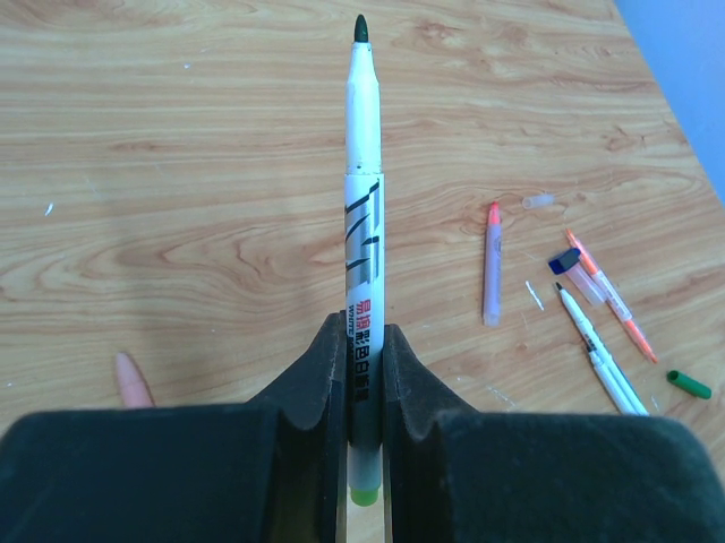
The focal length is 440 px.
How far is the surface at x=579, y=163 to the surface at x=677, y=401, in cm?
~23.6 cm

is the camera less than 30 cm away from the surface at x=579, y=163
no

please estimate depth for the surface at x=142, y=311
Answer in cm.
~22.3 cm

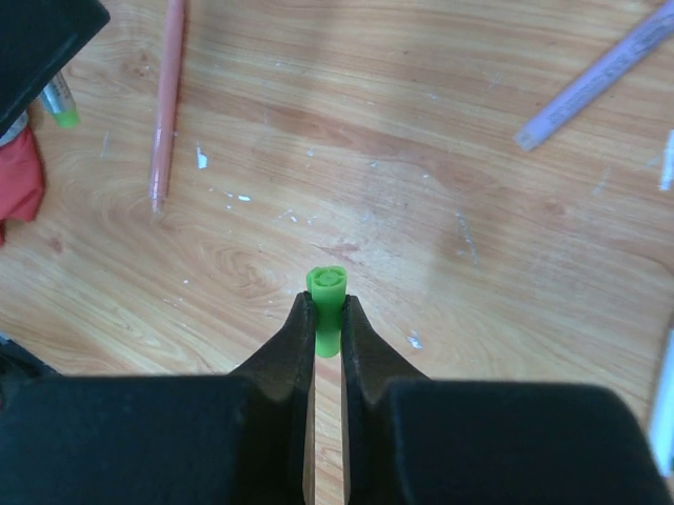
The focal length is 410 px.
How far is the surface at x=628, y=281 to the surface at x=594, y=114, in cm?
~7.7 cm

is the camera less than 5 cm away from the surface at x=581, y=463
yes

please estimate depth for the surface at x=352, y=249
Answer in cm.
~23.7 cm

